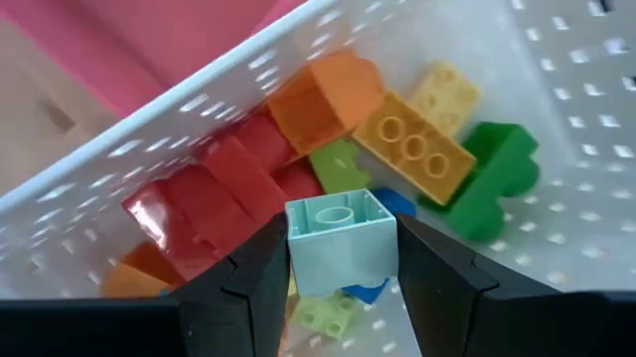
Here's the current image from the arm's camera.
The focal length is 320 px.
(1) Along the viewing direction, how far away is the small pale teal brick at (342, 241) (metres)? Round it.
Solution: 0.09 m.
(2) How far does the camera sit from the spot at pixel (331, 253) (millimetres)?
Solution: 92 mm.
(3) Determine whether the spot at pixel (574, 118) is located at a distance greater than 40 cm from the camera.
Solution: Nope.
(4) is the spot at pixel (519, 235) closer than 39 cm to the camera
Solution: Yep.
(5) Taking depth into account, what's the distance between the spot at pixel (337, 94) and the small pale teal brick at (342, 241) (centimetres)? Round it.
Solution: 7 cm.
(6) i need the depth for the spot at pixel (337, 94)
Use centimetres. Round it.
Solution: 14 cm.
